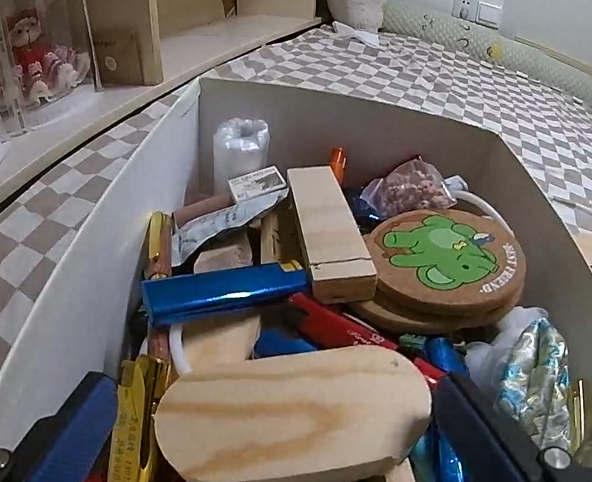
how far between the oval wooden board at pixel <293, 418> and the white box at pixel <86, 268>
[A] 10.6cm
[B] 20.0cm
A
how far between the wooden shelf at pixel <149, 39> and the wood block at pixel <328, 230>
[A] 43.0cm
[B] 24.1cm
A
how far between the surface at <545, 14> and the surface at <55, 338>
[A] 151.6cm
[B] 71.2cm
A
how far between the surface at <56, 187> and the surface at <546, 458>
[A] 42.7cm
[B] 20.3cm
A
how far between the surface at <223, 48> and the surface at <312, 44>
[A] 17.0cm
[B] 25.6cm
B
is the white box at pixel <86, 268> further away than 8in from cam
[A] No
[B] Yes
A
